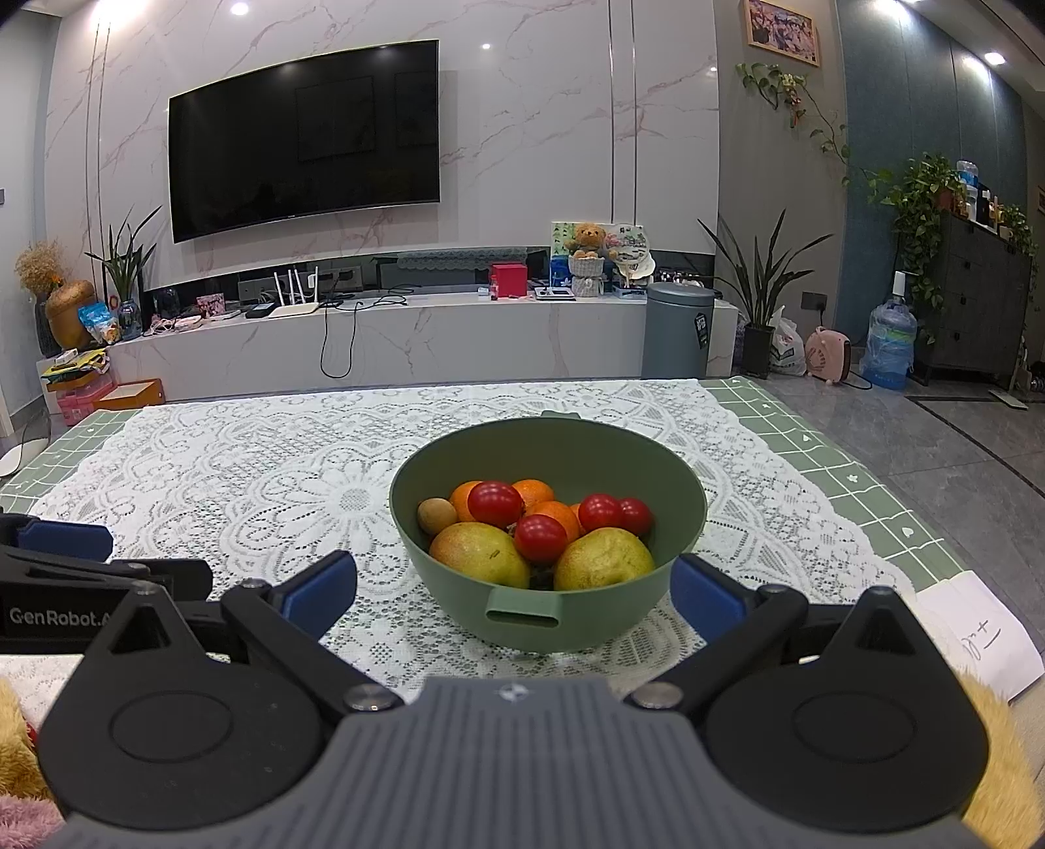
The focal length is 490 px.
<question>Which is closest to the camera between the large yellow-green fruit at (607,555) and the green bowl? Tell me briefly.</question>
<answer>The large yellow-green fruit is in front.</answer>
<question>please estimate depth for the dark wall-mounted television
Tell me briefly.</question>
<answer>It's about 1547 millimeters away.</answer>
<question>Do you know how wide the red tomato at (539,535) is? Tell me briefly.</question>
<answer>Around 32 millimeters, I'd say.</answer>
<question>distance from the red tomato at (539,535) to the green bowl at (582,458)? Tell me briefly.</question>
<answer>Roughly 113 millimeters.</answer>
